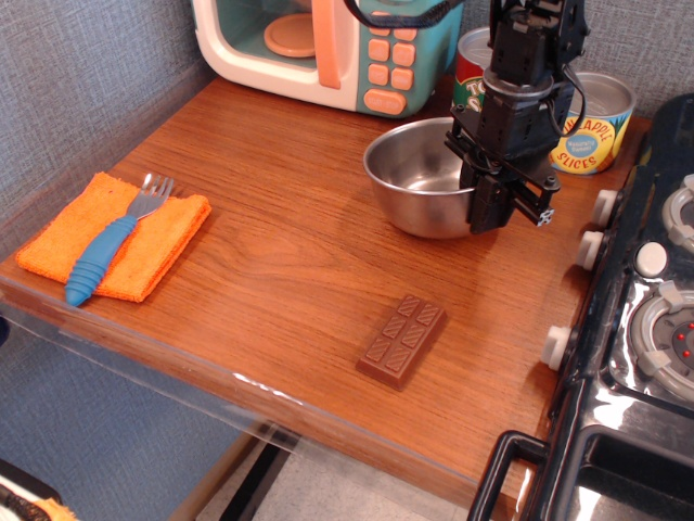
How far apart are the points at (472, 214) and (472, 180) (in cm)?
3.1
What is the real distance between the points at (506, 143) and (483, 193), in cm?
3.9
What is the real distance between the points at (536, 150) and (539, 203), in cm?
3.8
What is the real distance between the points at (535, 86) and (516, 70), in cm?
1.4
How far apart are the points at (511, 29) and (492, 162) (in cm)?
9.4
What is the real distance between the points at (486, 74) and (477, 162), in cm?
6.3
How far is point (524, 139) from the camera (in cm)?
39.9
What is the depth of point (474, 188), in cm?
43.9
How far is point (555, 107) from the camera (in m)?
0.394
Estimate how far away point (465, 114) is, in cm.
43.7
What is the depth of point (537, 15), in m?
0.365
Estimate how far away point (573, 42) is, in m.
0.364
